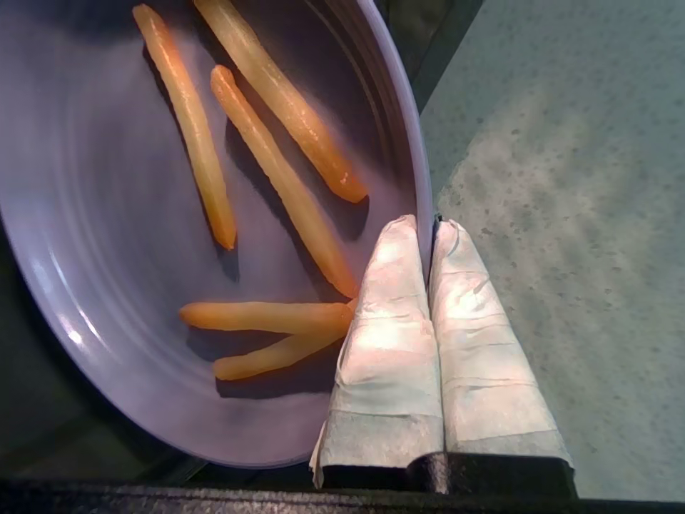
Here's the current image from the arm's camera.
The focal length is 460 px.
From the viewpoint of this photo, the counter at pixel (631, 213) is 20.1 cm away.
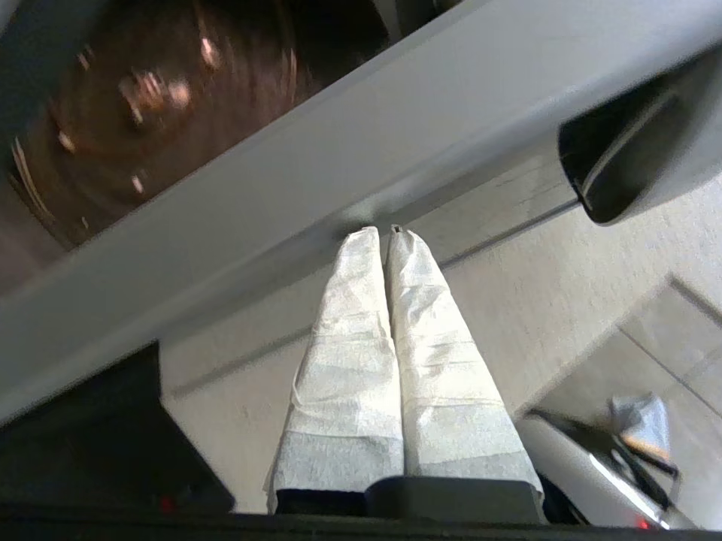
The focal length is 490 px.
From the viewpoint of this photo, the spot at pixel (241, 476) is 42.3 cm away.
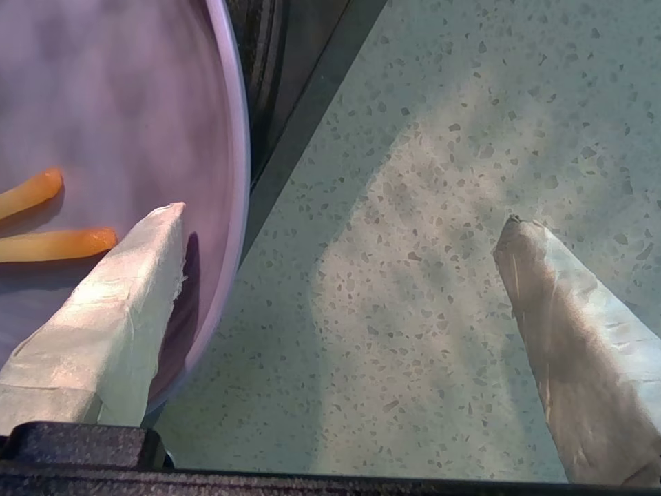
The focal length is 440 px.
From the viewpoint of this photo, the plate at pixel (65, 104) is 13.1 cm away.
